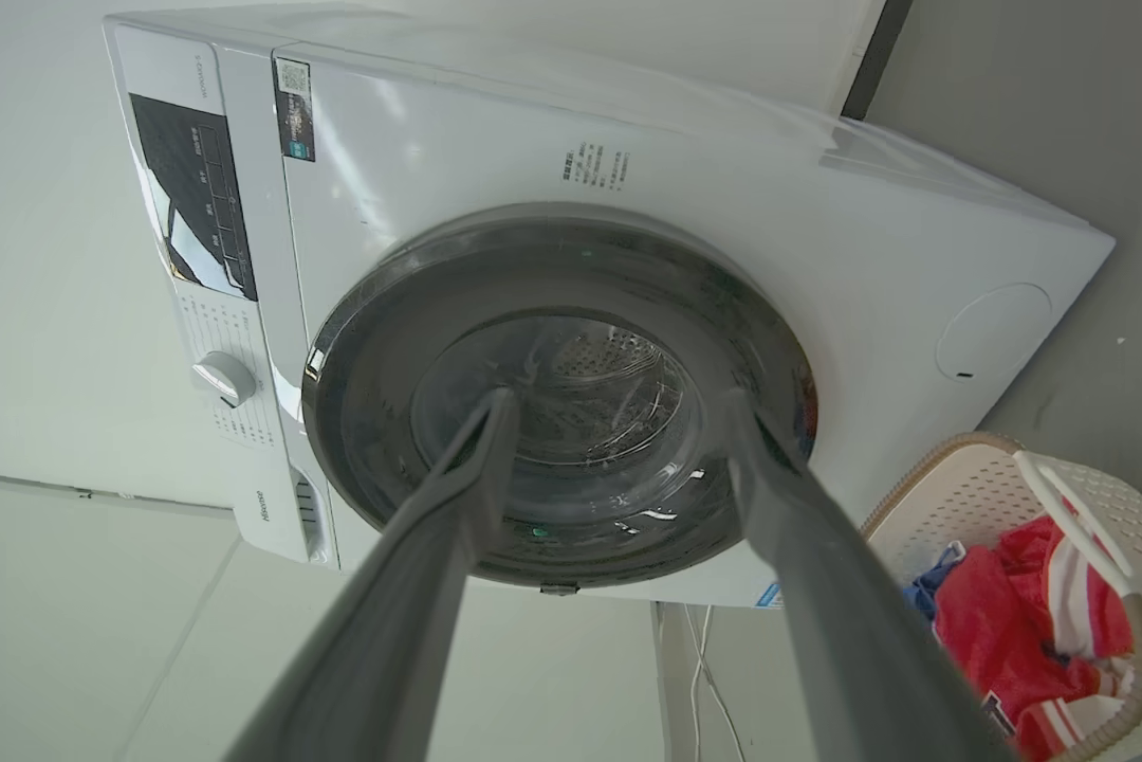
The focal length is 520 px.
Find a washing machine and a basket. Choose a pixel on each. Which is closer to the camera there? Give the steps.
Washing machine: at (467, 210), depth ≈ 40.3 cm
Basket: at (983, 485), depth ≈ 48.9 cm
Depths: 40.3 < 48.9
Closer to the camera: washing machine
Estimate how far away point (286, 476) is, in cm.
57.7
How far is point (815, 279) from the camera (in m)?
0.450
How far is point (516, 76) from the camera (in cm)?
40.6
